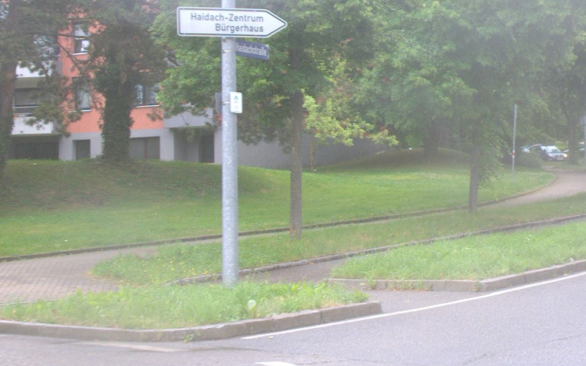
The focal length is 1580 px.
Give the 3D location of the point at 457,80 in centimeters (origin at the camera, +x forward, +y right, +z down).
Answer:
(3946, 410, -256)

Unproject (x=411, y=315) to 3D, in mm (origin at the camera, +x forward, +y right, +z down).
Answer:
(18641, 1391, 1554)

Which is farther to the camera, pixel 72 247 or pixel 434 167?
pixel 434 167

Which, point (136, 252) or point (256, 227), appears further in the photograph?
point (256, 227)

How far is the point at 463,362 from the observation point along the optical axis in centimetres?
1379

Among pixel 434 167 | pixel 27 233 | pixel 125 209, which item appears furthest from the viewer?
pixel 434 167

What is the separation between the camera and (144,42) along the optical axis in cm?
4153

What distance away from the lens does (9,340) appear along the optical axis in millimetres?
16668

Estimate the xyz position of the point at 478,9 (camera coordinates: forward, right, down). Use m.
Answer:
(38.61, 4.54, -4.23)

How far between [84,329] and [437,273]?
7.40 m

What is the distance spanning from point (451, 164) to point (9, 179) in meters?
31.4

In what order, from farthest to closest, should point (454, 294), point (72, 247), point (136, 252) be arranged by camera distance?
point (72, 247) > point (136, 252) > point (454, 294)

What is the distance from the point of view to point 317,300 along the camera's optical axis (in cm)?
1785

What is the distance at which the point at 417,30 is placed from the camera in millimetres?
39924

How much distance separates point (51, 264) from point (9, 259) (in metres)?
1.14

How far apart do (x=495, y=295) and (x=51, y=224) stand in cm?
1817

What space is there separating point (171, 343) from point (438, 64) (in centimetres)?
2311

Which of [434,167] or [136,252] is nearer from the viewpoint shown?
[136,252]

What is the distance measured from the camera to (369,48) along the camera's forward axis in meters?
33.0

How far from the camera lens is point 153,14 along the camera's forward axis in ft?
132

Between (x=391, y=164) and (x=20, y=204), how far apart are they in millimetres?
31248

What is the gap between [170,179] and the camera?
4846cm

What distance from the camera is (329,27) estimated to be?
30.4 metres
